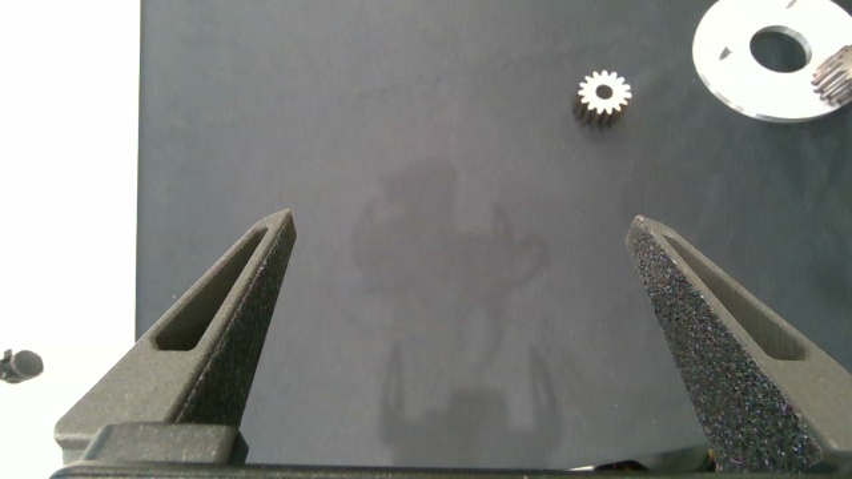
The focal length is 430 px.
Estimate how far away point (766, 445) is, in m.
0.073
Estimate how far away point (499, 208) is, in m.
0.375
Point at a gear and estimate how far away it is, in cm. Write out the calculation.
Location: (605, 95)
Opposite edges: (596, 125), (609, 74)
Size in pixels = √((609 - 596)² + (125 - 74)²) = 53 px
Actual size ≈ 4.4 cm
Distance = focal length · actual size / size in pixels = 430 · 4.4 / 53 = 35.7 cm
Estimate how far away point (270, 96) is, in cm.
42.8
